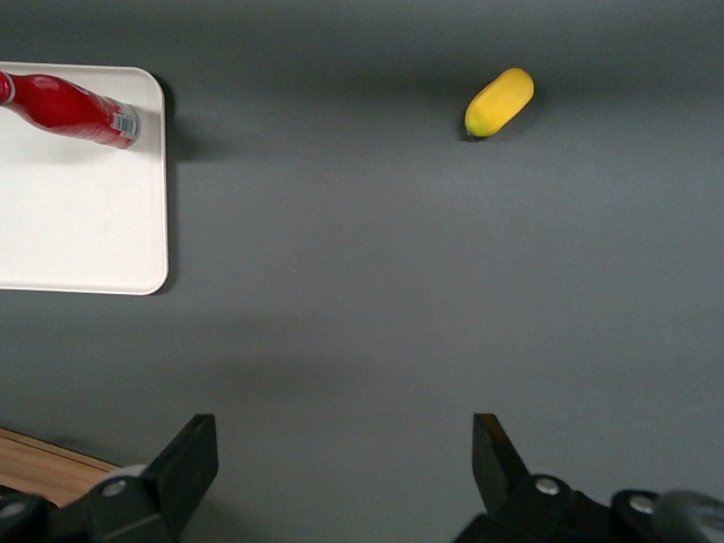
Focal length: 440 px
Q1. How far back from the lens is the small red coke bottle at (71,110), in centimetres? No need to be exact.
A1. Somewhere near 39 cm.

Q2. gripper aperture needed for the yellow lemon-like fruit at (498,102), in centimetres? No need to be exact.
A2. Maybe 4 cm.

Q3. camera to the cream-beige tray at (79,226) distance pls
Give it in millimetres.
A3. 528 mm.

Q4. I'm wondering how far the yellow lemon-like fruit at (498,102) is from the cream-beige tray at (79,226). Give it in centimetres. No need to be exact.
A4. Best guess: 51 cm.

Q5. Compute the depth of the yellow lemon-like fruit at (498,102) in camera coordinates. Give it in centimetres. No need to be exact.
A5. Depth: 46 cm.

